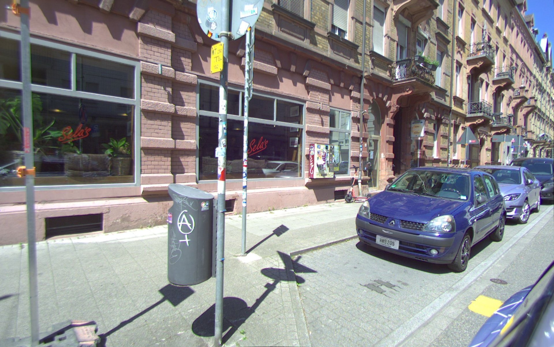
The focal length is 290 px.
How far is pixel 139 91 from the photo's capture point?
217 inches

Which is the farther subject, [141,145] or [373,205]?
[141,145]

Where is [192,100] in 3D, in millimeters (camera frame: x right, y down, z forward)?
(-1787, -1472, 6310)

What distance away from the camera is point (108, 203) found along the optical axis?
5.15 m

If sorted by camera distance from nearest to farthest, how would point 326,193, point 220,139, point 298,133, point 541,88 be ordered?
point 298,133 → point 326,193 → point 220,139 → point 541,88

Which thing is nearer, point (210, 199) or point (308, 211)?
point (210, 199)

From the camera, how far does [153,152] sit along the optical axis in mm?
5685

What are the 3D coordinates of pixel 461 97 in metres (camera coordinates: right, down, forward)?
(11.46, -4.26, 17.46)

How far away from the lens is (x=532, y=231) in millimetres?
6557

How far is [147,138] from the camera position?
5.58 m

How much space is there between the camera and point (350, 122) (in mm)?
10250

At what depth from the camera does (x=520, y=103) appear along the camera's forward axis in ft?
94.3

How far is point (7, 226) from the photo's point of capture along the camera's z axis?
4245 mm

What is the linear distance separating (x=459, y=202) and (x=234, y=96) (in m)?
3.62

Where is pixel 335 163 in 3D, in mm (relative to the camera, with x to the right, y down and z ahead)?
(2131, -222, 9791)

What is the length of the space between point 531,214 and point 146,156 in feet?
35.4

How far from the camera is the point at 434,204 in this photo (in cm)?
425

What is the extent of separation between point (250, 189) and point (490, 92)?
77.6 ft

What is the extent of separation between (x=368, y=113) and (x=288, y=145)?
147 inches

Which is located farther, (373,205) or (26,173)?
(26,173)

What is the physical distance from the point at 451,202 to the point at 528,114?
3840 centimetres

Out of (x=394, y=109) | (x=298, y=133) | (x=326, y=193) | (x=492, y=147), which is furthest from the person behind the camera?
(x=492, y=147)

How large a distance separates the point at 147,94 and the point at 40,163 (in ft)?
7.55
